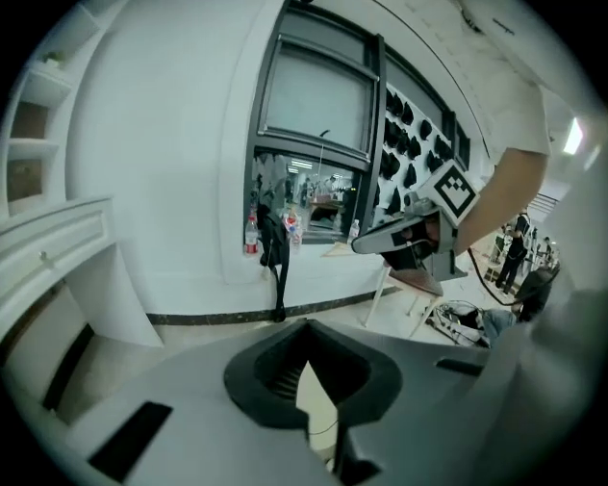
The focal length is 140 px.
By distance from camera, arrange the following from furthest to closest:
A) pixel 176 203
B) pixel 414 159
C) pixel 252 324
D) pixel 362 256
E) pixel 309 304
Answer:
pixel 414 159 → pixel 362 256 → pixel 309 304 → pixel 252 324 → pixel 176 203

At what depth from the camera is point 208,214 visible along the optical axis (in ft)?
1.76

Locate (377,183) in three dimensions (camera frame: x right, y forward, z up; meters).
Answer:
(0.643, 1.142, 0.526)

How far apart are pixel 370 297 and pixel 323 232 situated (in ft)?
2.27

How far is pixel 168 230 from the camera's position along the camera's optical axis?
491mm

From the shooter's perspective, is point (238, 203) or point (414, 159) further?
point (414, 159)

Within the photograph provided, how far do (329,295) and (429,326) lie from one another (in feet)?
2.80

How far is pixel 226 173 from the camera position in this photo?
1.659ft

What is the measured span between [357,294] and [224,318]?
3.027 ft

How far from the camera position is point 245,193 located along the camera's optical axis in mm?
782

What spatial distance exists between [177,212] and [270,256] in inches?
18.22

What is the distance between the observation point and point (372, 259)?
1044 mm

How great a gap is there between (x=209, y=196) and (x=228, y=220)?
128mm

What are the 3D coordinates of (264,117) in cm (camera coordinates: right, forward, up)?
(-23.3, 68.3, 73.7)

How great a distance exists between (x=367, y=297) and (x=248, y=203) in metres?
1.13

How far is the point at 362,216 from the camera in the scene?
1.13 m

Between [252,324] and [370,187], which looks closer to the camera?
[252,324]

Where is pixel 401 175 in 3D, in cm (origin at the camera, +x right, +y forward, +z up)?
(99.9, 124.9, 69.5)

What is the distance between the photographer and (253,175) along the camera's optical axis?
0.89m

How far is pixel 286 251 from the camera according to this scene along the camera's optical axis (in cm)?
72.2

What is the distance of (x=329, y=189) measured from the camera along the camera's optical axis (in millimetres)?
1097

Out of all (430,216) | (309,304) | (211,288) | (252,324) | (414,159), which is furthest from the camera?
(414,159)

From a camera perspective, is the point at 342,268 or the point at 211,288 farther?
the point at 342,268
